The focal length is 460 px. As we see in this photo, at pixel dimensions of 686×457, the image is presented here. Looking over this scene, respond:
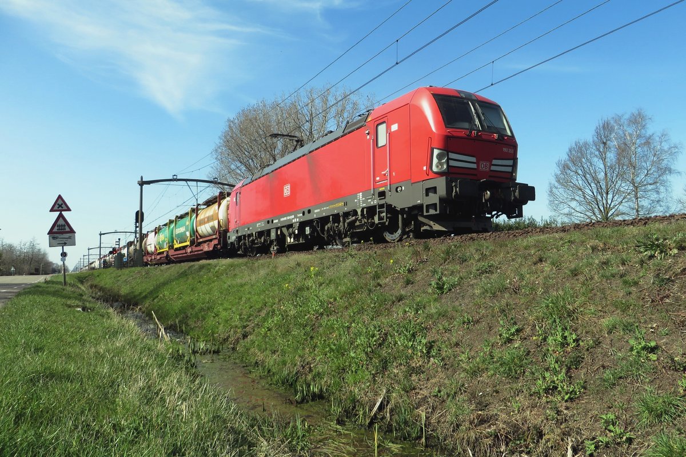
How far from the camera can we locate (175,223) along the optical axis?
1303 inches

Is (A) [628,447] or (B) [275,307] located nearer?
(A) [628,447]

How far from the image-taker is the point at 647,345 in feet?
13.0

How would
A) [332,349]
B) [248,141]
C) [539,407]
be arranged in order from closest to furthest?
[539,407] → [332,349] → [248,141]

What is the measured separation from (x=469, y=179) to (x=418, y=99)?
2130mm

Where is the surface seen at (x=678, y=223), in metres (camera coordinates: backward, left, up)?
(-5.94, -4.32, 0.06)

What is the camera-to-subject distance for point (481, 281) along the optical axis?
20.8ft

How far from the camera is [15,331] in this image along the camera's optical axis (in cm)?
674

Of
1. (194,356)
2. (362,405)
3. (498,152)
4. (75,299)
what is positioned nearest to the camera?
(362,405)

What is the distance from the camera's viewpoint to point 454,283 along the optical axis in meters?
6.66

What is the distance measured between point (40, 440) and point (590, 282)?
5.13 metres

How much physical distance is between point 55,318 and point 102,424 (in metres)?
6.53

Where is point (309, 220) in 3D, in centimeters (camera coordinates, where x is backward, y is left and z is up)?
(-1491, 108, 25)

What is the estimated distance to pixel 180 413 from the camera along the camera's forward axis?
4156 mm

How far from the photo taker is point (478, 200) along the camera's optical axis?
33.2ft

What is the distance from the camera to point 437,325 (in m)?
5.98

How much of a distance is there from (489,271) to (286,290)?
5.02 meters

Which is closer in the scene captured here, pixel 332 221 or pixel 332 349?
pixel 332 349

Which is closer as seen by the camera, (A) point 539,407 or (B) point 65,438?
(B) point 65,438

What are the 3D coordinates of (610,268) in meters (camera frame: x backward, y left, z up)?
(-5.06, -2.94, -0.44)

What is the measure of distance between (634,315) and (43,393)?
5.27m

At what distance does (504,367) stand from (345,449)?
6.11 feet

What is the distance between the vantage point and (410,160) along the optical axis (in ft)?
33.4
